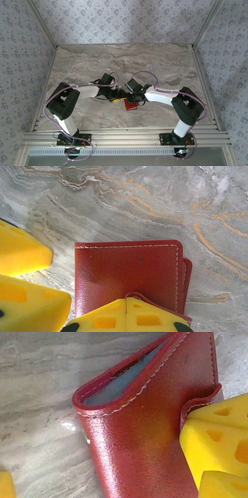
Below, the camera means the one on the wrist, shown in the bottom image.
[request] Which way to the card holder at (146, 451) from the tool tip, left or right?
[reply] Right.
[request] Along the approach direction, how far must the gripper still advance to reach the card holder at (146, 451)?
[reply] About 0.018 m.
